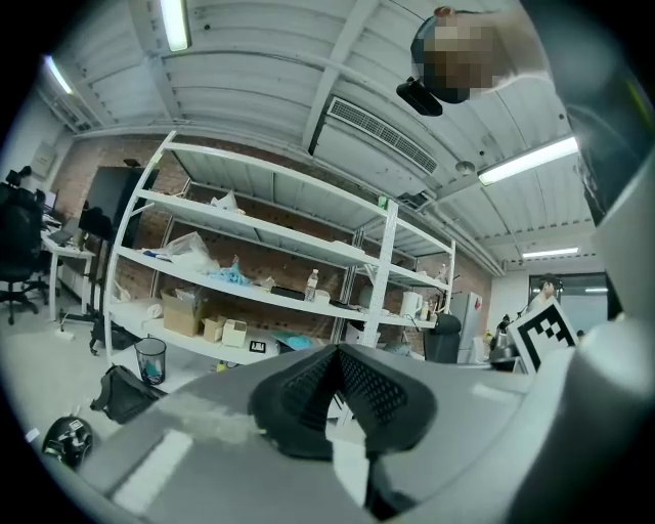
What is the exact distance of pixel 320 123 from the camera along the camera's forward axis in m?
1.225

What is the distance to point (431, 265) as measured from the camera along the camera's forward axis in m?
2.246

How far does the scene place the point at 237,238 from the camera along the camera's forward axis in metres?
1.361

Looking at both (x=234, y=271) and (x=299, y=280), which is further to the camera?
(x=299, y=280)

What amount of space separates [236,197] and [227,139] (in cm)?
84.6

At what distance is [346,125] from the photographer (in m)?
1.146

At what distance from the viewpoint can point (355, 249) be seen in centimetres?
107.9

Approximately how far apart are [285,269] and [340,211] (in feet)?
2.541

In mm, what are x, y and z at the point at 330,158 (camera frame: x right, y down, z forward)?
(-23, -1195, 1514)

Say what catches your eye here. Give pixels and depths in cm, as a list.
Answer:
- white shelving rack (257,247): 142.0 cm

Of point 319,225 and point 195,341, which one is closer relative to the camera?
point 195,341

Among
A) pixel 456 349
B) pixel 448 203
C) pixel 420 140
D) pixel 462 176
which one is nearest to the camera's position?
pixel 456 349

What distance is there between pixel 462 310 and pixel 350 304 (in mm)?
1647

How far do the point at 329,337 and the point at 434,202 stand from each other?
2.146m

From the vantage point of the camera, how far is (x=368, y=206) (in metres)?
1.115

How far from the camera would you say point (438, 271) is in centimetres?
229.2

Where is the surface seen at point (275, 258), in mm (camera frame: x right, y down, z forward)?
(-556, -71, 1475)

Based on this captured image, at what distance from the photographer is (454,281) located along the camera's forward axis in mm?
2507
